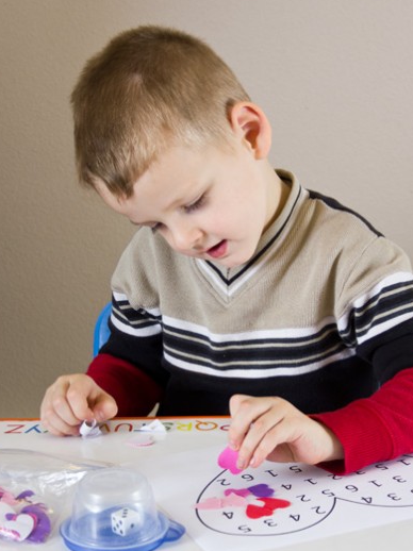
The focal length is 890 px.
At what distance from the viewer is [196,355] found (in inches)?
40.4

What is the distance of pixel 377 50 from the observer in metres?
1.66

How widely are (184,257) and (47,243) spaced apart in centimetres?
74

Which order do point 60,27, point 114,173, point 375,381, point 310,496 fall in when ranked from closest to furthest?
point 310,496, point 114,173, point 375,381, point 60,27

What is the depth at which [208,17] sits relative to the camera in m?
1.64

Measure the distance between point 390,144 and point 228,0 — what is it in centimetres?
40

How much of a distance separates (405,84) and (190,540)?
1.26m

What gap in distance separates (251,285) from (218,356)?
0.10 m

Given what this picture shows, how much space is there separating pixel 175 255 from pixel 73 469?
371 millimetres

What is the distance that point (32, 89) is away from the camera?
1661 mm

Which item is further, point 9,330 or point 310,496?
point 9,330

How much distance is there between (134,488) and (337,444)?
188mm

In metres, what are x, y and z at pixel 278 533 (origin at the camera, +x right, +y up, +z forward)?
(0.05, -0.18, 0.61)

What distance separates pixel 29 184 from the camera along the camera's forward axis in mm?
1697

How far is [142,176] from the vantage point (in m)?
0.78

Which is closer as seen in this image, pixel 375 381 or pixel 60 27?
pixel 375 381

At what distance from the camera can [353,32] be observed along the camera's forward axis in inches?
65.0

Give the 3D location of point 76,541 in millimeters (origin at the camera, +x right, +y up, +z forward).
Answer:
(-88, -179, 596)

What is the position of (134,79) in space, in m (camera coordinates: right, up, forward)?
(-0.07, 0.18, 0.82)

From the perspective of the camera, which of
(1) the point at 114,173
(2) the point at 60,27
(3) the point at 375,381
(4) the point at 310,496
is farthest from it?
(2) the point at 60,27

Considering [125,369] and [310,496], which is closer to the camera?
[310,496]

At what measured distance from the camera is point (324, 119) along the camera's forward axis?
168 cm

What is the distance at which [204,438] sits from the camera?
826mm
